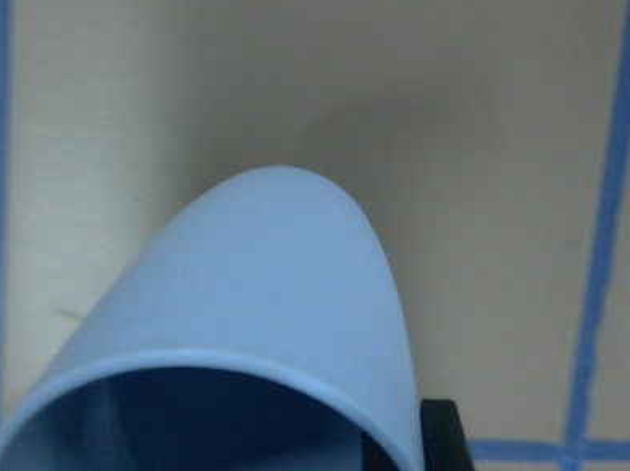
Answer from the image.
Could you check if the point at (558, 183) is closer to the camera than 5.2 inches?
Nope.
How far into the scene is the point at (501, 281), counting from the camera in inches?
12.3
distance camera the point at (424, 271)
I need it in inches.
12.3
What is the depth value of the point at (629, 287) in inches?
12.4
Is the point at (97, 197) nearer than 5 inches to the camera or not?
Nope.
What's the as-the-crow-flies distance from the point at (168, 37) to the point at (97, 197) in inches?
2.7
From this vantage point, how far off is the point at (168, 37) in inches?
11.3
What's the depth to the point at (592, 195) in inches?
11.9
